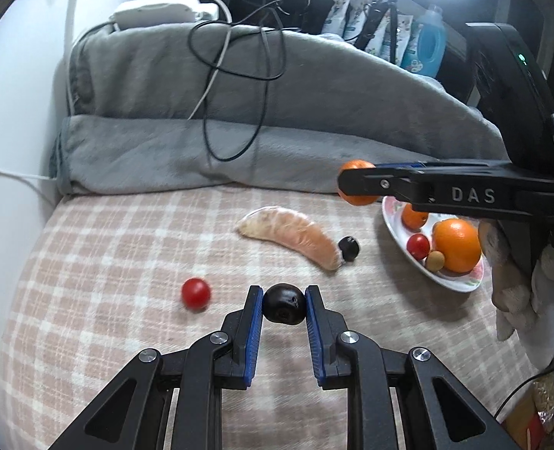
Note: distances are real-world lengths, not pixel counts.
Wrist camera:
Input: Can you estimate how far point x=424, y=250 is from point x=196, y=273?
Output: Roughly 24.9 cm in a straight line.
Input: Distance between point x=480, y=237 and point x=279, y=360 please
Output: Estimated: 17.3 cm.
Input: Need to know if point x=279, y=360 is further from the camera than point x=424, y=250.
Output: No
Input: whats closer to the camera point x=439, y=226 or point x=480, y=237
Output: Point x=480, y=237 is closer to the camera.
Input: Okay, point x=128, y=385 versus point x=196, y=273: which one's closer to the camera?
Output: point x=128, y=385
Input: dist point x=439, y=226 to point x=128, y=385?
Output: I get 32.6 cm.
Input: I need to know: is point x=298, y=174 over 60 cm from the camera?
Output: No
